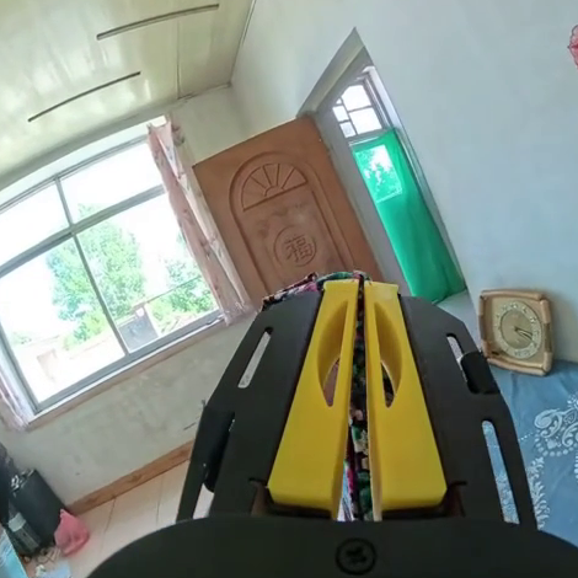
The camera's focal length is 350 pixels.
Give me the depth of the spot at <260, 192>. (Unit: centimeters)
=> The distance from the camera to the spot at <260, 192> is 206 cm.
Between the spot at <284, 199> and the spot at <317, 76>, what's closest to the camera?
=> Comparing how far the spot at <284, 199> and the spot at <317, 76> are from the camera, the nearer is the spot at <317, 76>.
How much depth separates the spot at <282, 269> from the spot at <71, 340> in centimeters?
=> The camera's distance to the spot at <71, 340> is greater than its distance to the spot at <282, 269> by 76 cm.
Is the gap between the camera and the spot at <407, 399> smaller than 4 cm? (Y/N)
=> N
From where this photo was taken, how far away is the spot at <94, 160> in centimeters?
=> The spot at <94, 160> has a depth from the camera of 296 cm.
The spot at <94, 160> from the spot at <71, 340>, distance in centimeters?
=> From the spot at <94, 160> to the spot at <71, 340> it is 166 cm.
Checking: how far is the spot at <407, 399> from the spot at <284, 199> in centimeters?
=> In the real scene, the spot at <407, 399> and the spot at <284, 199> are separated by 206 cm, point to point.
